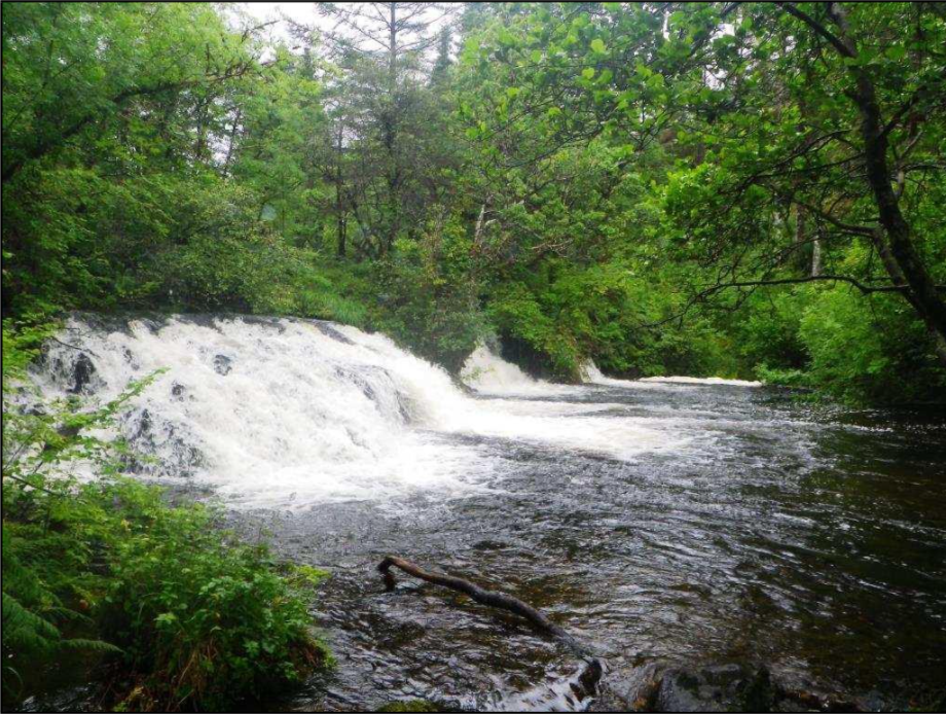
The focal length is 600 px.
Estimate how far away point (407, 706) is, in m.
3.160
